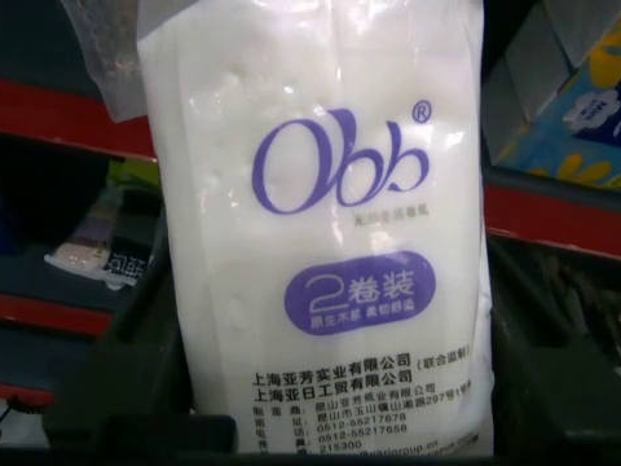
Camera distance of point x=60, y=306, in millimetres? Approximately 620 millimetres.
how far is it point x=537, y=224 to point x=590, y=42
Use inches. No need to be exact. ~6 inches
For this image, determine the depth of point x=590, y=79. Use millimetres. Around 276 millimetres.
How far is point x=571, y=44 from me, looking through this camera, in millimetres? Its depth is about 278 millimetres.
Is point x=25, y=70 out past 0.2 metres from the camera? Yep.
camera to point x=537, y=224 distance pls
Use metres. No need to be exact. 0.36 metres, roughly.
